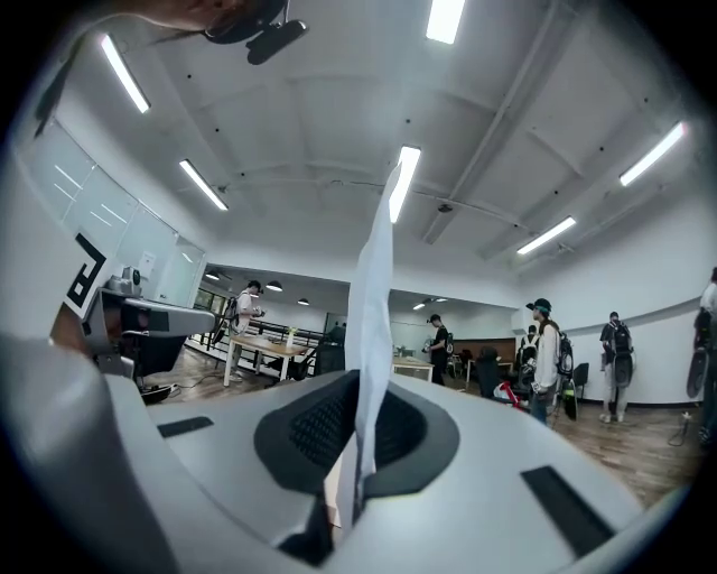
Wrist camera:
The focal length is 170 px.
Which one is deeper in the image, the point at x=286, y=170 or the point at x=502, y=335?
the point at x=502, y=335
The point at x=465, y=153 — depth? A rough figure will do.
~6ft
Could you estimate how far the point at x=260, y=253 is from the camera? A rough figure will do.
~11ft
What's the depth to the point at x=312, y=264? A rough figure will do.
~11ft
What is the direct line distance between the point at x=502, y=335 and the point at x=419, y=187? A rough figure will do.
~15ft
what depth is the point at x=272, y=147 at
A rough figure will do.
~7ft
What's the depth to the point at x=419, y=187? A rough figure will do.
~9ft
